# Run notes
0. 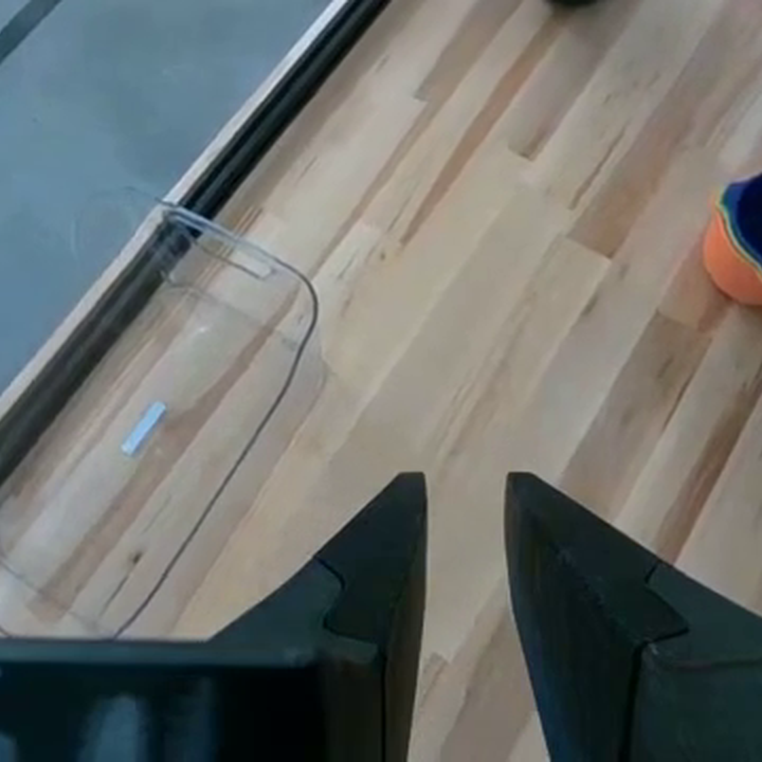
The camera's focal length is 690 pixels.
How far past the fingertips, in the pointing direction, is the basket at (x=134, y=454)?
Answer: 13 inches.
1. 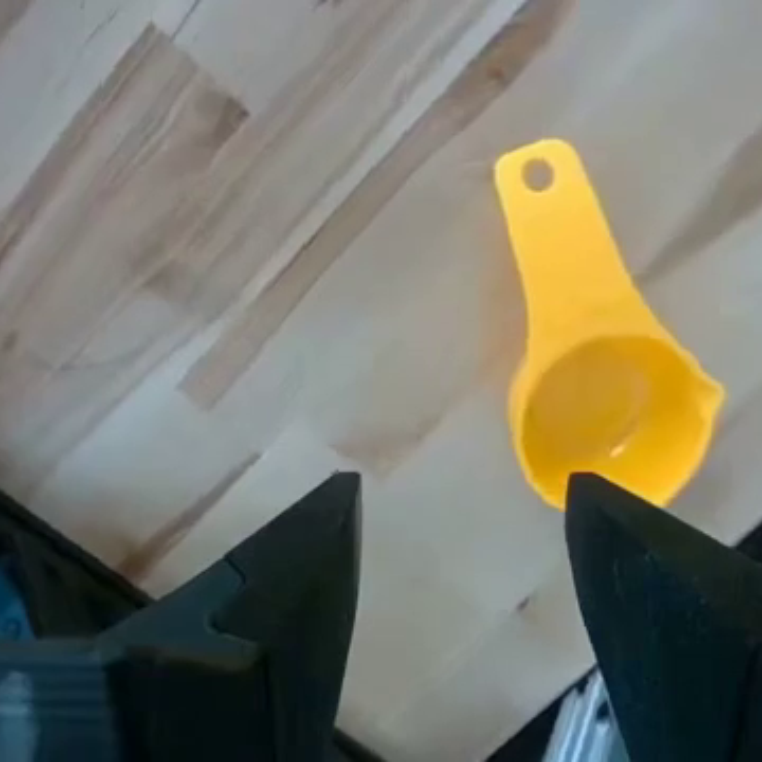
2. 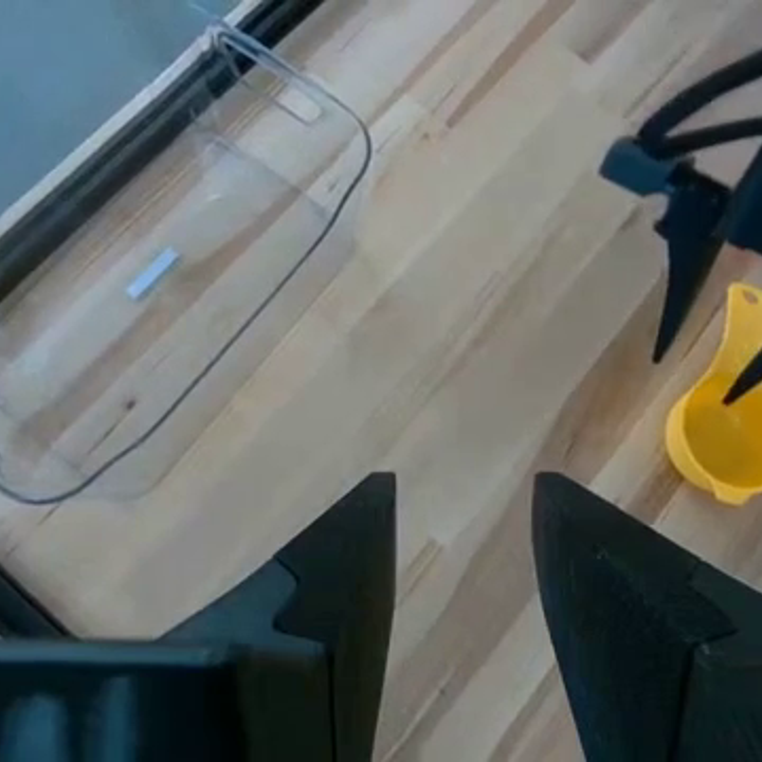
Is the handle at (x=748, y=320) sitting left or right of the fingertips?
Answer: Right.
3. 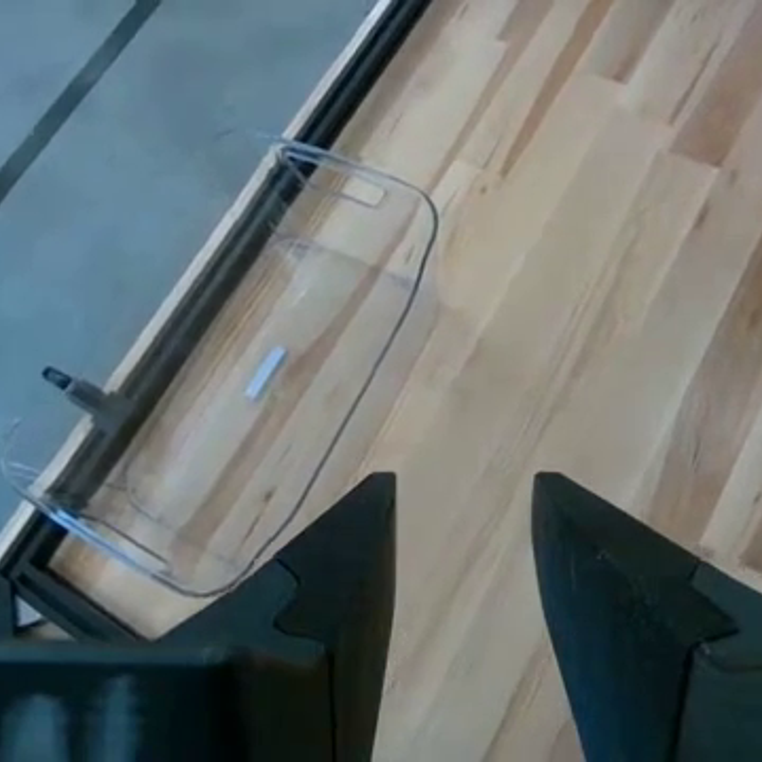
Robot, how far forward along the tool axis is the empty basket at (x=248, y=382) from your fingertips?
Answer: 14 inches.
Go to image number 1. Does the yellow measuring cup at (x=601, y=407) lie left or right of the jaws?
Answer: Right.
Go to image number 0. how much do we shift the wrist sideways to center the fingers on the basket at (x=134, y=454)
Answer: 8 inches left.
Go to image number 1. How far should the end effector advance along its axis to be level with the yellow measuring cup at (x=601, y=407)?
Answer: 6 inches.
